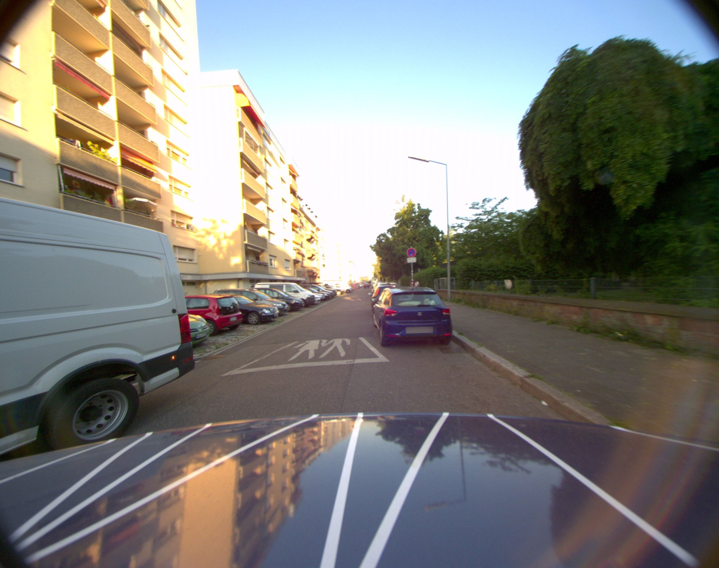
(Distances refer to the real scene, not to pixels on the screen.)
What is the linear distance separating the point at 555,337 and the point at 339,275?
70650mm

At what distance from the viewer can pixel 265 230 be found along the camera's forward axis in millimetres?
27532

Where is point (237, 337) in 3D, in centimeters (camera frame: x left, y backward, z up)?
(468, -954, -192)

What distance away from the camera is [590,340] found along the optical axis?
556 centimetres

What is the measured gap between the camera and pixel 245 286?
74.7 feet

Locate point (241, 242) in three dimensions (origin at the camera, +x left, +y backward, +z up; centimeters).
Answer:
(1047, -2218, 386)

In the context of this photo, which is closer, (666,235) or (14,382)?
(14,382)

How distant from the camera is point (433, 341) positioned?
18.0 ft

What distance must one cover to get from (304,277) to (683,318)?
3822 cm

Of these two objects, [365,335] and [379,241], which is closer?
[365,335]

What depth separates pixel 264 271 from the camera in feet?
84.5

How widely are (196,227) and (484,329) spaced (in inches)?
940

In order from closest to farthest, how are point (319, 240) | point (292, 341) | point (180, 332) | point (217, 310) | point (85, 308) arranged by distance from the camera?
point (85, 308) < point (180, 332) < point (292, 341) < point (217, 310) < point (319, 240)

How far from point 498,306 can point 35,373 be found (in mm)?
11171

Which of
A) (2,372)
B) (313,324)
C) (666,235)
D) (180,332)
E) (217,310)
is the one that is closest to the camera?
(2,372)

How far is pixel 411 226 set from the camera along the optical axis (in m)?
38.9

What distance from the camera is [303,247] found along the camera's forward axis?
4289 centimetres

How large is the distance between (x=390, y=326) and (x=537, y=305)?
485 centimetres

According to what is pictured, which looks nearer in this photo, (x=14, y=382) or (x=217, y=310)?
(x=14, y=382)

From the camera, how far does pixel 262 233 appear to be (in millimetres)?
26931

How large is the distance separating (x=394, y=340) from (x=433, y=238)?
3260cm

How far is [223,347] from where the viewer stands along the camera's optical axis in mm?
8149

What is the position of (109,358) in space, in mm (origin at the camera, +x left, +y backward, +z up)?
(2805, -2815, -800)
